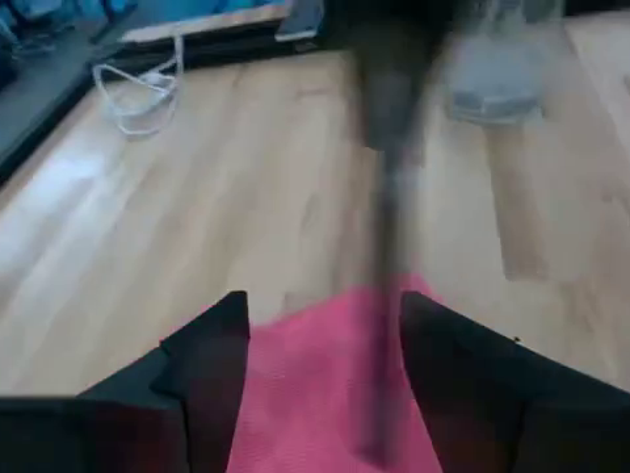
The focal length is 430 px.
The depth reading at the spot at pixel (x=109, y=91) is 55.2 cm.
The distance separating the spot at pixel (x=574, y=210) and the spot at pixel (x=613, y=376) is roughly 11.0 cm.
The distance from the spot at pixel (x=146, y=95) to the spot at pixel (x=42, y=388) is 37.6 cm.
